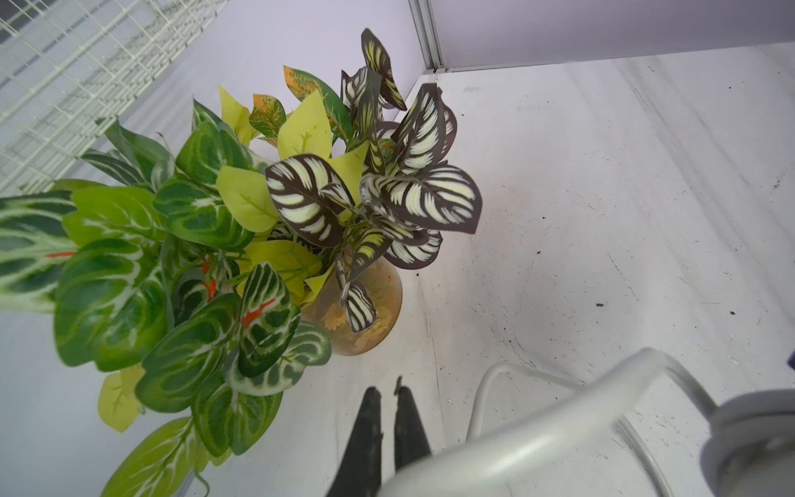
- What lateral and vertical jog brings the TCP onto the line toward the leafy plant located at <175, 266>?
- 11.5 cm left, then 1.1 cm up
- Project the fingertip-to-leafy plant located at <175, 266> vector onto the approach axis: how long is it?
- around 6.6 cm
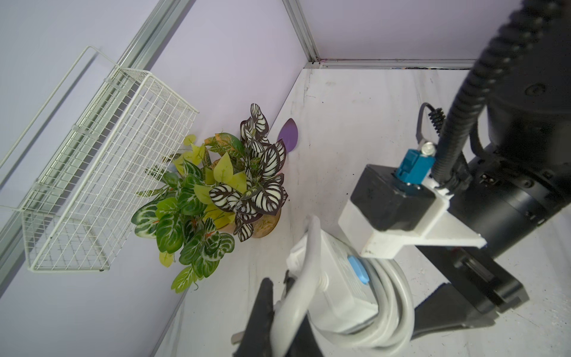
- Project the fingertip-to-potted plant vector onto the approach axis: how long is it?
- around 20.2 cm
